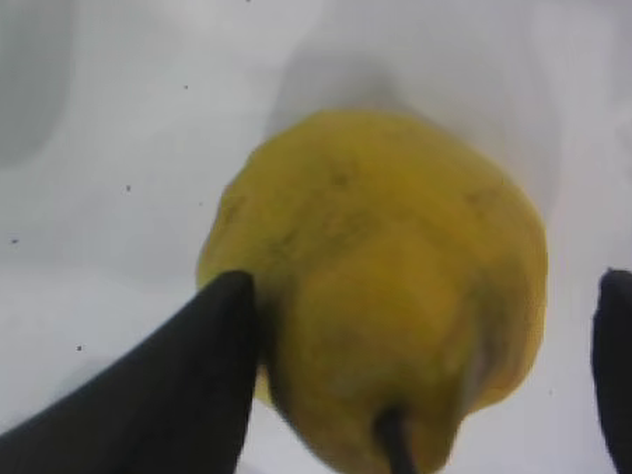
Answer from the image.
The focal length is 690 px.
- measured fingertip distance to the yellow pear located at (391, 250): 1.8 centimeters.
